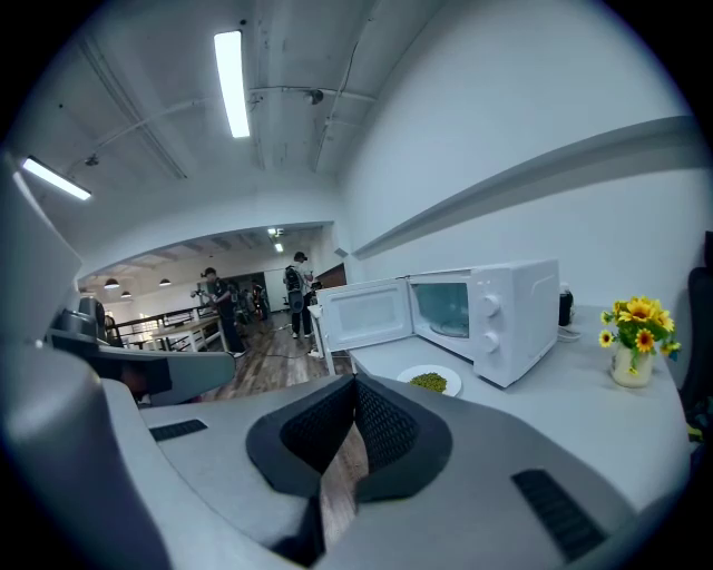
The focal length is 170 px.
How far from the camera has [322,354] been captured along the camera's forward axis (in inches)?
91.07

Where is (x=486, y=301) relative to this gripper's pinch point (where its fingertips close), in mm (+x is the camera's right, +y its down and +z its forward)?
(255, -30, 169)

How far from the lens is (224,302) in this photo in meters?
2.590

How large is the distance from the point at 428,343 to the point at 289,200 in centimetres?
304.3

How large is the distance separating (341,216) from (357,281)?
1.239 m

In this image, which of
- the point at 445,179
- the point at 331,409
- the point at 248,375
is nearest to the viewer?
the point at 331,409

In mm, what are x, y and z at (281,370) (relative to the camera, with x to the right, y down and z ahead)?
(-1013, 1099, 2041)

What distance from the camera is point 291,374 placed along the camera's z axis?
1.910 metres

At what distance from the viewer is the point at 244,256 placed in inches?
195.57

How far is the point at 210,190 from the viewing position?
2.074m

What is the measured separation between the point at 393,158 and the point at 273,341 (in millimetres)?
3779

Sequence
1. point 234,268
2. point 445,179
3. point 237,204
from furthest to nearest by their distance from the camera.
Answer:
1. point 234,268
2. point 237,204
3. point 445,179

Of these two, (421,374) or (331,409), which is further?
(421,374)

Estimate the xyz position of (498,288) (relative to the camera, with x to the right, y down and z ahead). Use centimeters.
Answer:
(26.2, 0.0, 25.8)

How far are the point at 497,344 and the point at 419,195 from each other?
1.337 meters

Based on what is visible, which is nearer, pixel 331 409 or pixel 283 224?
pixel 331 409

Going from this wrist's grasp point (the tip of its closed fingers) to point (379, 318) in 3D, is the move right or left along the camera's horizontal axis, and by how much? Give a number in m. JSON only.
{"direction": "right", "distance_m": 0.097}

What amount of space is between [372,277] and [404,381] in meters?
2.299

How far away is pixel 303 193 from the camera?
2.724 metres

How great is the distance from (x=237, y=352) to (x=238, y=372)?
90.3 centimetres

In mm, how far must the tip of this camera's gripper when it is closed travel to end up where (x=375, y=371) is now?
419

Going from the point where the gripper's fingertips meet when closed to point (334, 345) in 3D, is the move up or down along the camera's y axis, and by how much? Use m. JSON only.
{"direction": "down", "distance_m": 0.167}

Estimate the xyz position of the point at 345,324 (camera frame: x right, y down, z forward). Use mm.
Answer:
(-40, 137, 638)

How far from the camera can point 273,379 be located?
5.944 feet

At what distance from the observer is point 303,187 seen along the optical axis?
2.719 meters

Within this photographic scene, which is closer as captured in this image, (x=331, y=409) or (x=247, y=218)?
(x=331, y=409)

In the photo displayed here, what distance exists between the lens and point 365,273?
9.321 ft
